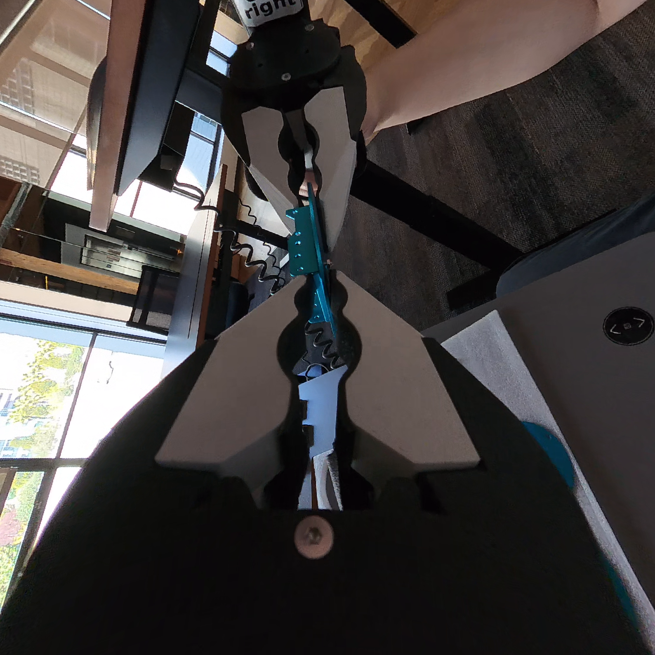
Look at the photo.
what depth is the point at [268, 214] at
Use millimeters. 3375 millimeters
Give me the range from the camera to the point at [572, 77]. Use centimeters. 107.0 centimeters
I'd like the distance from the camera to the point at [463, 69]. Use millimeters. 276 millimeters
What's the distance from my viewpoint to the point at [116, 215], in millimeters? 3072 millimeters
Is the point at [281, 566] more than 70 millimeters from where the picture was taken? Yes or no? no
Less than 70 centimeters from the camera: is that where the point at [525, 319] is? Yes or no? yes
